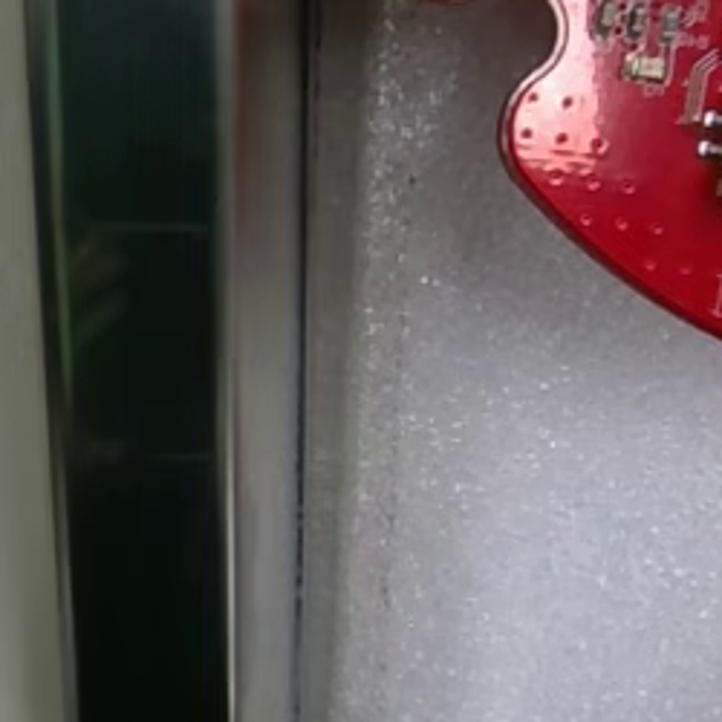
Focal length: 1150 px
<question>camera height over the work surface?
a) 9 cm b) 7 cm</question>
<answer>a</answer>
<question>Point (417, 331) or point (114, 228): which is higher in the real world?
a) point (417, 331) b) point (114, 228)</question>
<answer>b</answer>
